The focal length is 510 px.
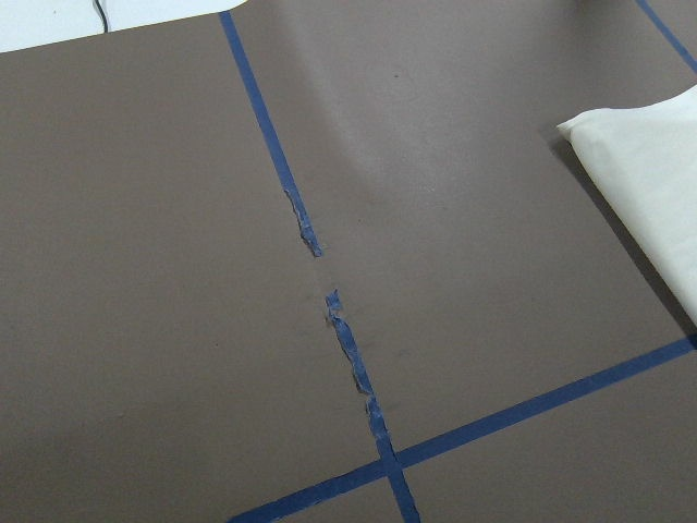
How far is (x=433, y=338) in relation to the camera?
338 millimetres

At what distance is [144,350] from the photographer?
0.32 meters

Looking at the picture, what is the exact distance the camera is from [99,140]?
0.39m

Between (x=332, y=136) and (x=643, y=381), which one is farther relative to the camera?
(x=332, y=136)

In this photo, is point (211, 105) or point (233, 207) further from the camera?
point (211, 105)

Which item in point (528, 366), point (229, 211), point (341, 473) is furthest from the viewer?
point (229, 211)

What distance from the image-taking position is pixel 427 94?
429 millimetres

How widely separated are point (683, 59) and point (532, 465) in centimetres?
40.8

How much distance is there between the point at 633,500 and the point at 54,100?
49.4 centimetres

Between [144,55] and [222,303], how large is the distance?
0.773ft

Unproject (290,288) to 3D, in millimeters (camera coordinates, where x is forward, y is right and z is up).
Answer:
(347, -40, -16)

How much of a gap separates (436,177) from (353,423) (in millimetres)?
196

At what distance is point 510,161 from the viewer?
0.41 metres

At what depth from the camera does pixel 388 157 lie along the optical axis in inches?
15.68

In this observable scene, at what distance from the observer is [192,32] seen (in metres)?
0.44

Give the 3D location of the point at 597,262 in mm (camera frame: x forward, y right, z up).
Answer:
(372, 182, 2)

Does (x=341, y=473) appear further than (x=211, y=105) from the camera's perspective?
No

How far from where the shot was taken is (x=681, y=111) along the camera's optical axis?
1.452ft

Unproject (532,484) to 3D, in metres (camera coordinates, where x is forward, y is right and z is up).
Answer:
(0.303, 0.110, -0.132)

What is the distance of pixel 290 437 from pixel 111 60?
33.7 cm

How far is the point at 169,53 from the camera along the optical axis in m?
0.43

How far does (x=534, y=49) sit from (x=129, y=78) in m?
0.35

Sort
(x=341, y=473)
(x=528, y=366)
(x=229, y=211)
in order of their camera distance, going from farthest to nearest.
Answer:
(x=229, y=211), (x=528, y=366), (x=341, y=473)
